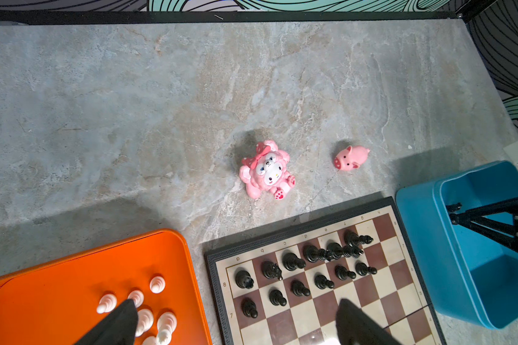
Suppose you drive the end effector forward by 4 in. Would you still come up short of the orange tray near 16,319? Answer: No
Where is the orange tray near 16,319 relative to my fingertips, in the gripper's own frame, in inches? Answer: 8.1 in left, then 4.0 in down, then 2.5 in forward
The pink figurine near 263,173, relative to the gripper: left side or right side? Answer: Right
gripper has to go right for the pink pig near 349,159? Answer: Yes
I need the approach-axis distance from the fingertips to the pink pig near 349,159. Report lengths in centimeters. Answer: 21.9 cm
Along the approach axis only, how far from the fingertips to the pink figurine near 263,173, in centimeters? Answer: 16.5 cm
